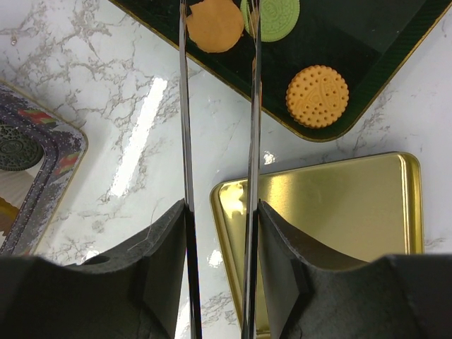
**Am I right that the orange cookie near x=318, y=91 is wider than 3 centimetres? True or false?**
True.

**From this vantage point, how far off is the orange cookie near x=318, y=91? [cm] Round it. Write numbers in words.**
Twenty-one centimetres.

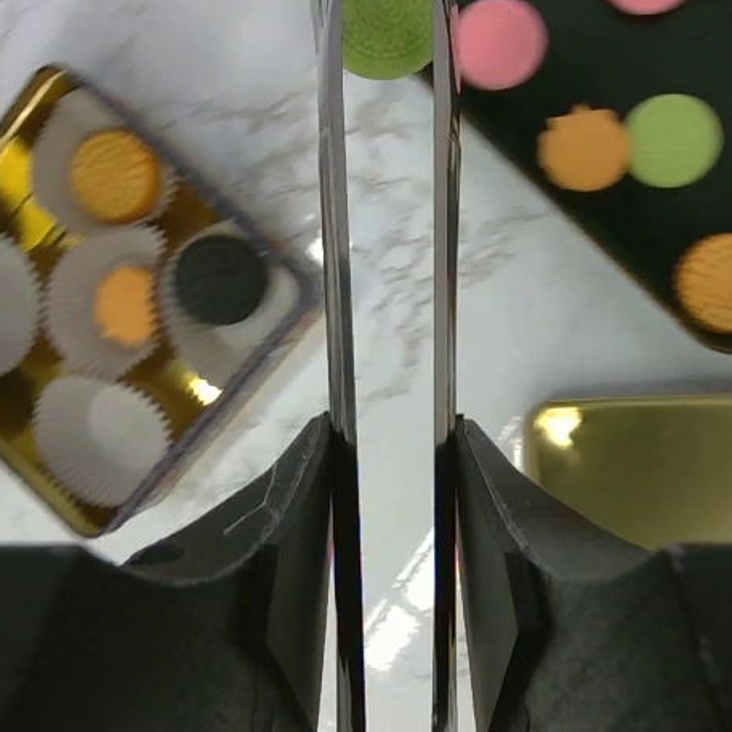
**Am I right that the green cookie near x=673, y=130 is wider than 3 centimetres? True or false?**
True.

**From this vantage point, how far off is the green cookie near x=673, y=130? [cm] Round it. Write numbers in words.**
Thirty centimetres.

